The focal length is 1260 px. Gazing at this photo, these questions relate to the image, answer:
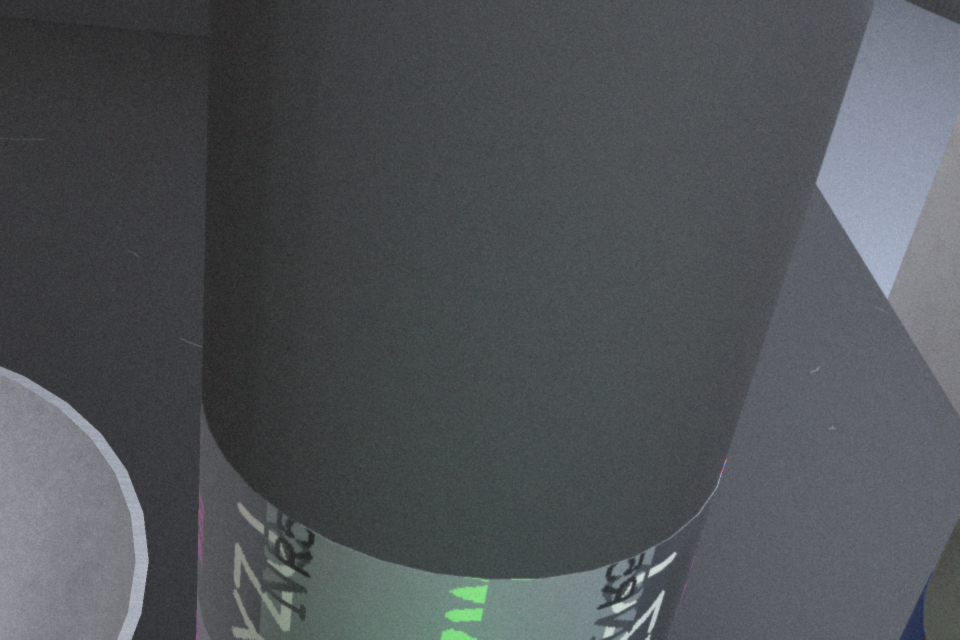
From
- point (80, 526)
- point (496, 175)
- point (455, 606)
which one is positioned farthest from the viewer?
point (80, 526)

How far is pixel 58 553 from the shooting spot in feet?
1.101

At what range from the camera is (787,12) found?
142 millimetres

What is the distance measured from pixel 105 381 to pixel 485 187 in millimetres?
331

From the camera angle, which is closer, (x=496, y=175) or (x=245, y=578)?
(x=496, y=175)

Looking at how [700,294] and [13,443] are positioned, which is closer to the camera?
[700,294]

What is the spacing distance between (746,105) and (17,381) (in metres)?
0.263

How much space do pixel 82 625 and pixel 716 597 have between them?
0.193m

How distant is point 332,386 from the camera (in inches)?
6.47

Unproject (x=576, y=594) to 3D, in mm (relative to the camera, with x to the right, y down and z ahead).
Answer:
(14, 40, 182)

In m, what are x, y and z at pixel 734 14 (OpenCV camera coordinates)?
(0.028, -0.033, 0.137)

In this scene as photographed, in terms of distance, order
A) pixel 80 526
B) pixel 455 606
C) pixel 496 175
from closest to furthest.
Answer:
pixel 496 175 → pixel 455 606 → pixel 80 526

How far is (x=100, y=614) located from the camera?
1.019 feet

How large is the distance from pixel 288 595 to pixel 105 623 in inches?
5.33

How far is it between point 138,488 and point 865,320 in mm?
318

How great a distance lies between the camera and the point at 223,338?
0.590 ft

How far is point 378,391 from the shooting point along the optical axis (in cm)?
16.1

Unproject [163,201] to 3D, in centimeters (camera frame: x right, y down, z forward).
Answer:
(-13.8, -5.2, 55.0)

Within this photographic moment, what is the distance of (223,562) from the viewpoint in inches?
7.90

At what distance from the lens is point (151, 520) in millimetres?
391

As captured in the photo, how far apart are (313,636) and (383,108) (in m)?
0.088

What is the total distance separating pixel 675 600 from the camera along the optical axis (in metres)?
0.209

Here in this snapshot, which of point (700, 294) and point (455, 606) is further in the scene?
point (455, 606)
